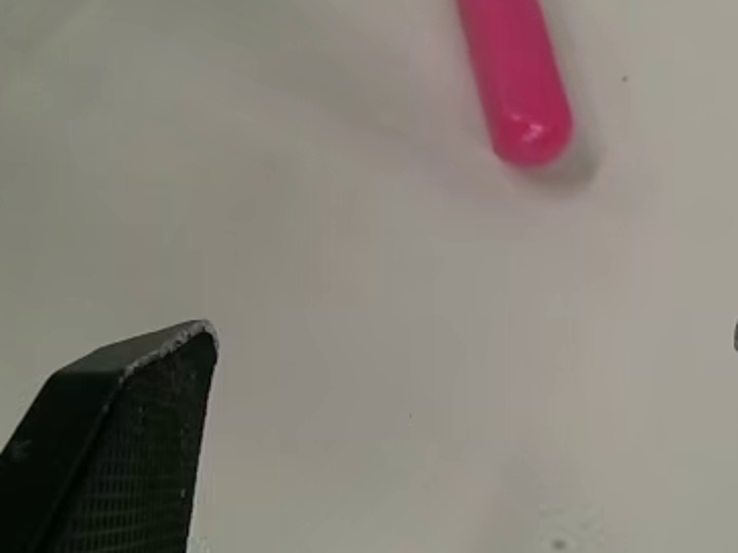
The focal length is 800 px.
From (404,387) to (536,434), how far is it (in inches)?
1.29

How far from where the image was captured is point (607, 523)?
174mm

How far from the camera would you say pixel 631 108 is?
213 millimetres

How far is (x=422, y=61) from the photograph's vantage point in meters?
0.22

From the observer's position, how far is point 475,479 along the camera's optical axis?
7.13 inches

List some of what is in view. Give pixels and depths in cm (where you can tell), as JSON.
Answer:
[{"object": "table", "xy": [327, 321]}, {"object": "screwdriver", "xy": [503, 25], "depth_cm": 20.2}]

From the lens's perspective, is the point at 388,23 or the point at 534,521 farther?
the point at 388,23

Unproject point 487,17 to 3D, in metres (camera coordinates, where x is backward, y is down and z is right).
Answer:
(-0.204, -0.067, 0.030)

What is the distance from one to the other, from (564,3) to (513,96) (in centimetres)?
5.0

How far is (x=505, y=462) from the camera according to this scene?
0.597ft

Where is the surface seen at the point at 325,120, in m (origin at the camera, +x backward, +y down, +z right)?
(-0.210, -0.041, -0.012)

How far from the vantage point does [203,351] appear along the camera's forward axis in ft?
0.33

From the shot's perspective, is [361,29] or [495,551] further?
[361,29]

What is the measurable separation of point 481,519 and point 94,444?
0.13 metres

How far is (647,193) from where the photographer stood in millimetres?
205

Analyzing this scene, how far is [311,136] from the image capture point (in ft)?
0.68
